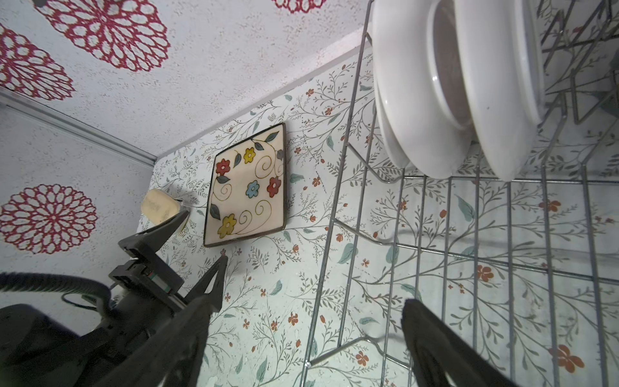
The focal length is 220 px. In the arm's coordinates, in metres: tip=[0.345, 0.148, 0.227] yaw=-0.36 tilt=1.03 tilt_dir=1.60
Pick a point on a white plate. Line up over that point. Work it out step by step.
White plate: pixel (433, 137)
Going straight down, the gripper lands at: (399, 302)
Offset right in the picture ≈ 0.072 m
Offset up in the picture ≈ 0.122 m
Picture right, in the arm's axes = (cos(yaw), sin(yaw)) = (cos(-0.36), sin(-0.36)) = (0.936, -0.352)
Picture up, in the arm's axes = (-sin(yaw), cos(yaw)) = (0.352, 0.936)
Move = offset right * picture right + offset up * picture up = 0.072 * (0.936, -0.352) + 0.122 * (0.352, 0.936) = (0.110, 0.089) m
New position = tip + move = (0.345, 0.148) + (0.110, 0.089) = (0.455, 0.237) m
Distance to move = sqrt(0.110^2 + 0.089^2) = 0.141 m
Lined up before moving (within 0.02 m)? 0.141 >= 0.02, so no
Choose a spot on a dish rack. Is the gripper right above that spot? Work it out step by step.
Dish rack: pixel (562, 43)
Going straight down, the gripper lands at: (399, 302)
Offset right in the picture ≈ 0.231 m
Offset up in the picture ≈ 0.257 m
Picture right, in the arm's axes = (cos(yaw), sin(yaw)) = (cos(-0.36), sin(-0.36)) = (0.936, -0.352)
Picture up, in the arm's axes = (-sin(yaw), cos(yaw)) = (0.352, 0.936)
Move = offset right * picture right + offset up * picture up = 0.231 * (0.936, -0.352) + 0.257 * (0.352, 0.936) = (0.307, 0.159) m
New position = tip + move = (0.345, 0.148) + (0.307, 0.159) = (0.652, 0.307) m
Distance to move = sqrt(0.307^2 + 0.159^2) = 0.346 m
Lined up (within 0.02 m)? 0.346 >= 0.02, so no
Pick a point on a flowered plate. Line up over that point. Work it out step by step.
Flowered plate: pixel (246, 214)
Going straight down, the gripper lands at: (399, 302)
Offset right in the picture ≈ -0.256 m
Offset up in the picture ≈ 0.147 m
Picture right, in the arm's axes = (cos(yaw), sin(yaw)) = (cos(-0.36), sin(-0.36)) = (0.936, -0.352)
Picture up, in the arm's axes = (-sin(yaw), cos(yaw)) = (0.352, 0.936)
Move = offset right * picture right + offset up * picture up = -0.256 * (0.936, -0.352) + 0.147 * (0.352, 0.936) = (-0.188, 0.228) m
New position = tip + move = (0.345, 0.148) + (-0.188, 0.228) = (0.157, 0.376) m
Distance to move = sqrt((-0.188)^2 + 0.228^2) = 0.296 m
Lined up before moving (within 0.02 m)? 0.296 >= 0.02, so no
